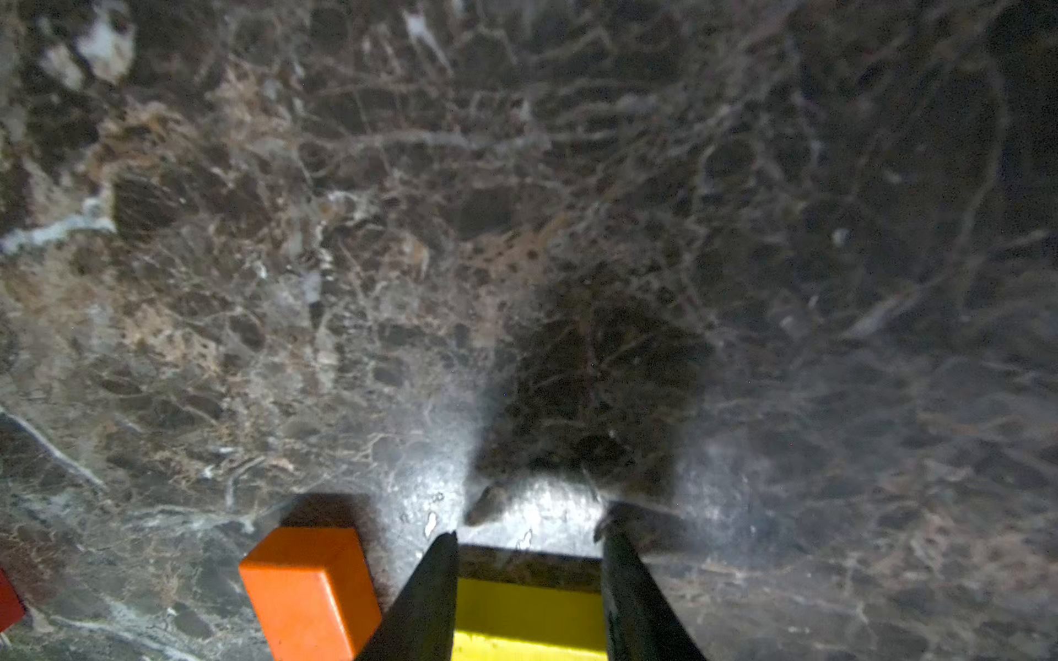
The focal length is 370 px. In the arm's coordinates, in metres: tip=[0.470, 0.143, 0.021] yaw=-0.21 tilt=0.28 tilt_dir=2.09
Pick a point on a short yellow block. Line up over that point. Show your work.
Short yellow block: at (529, 619)
Going straight down, the gripper lands at: (529, 536)
Error right in the picture ≈ 0.001 m
Error up in the picture ≈ -0.016 m
Picture right, in the arm's axes = (cos(yaw), sin(yaw)) = (cos(-0.21), sin(-0.21)) = (0.978, -0.208)
Picture up, in the arm's axes = (-sin(yaw), cos(yaw)) = (0.208, 0.978)
Move = error right * picture right + error up * picture up = 0.001 * (0.978, -0.208) + (-0.016) * (0.208, 0.978) = (-0.002, -0.016) m
Goal = tip + move = (0.470, 0.143) + (-0.002, -0.016) = (0.468, 0.127) m
Length of the move = sqrt((-0.002)^2 + (-0.016)^2) = 0.016 m
Lined up already (within 0.02 m)? 0.016 < 0.02, so yes
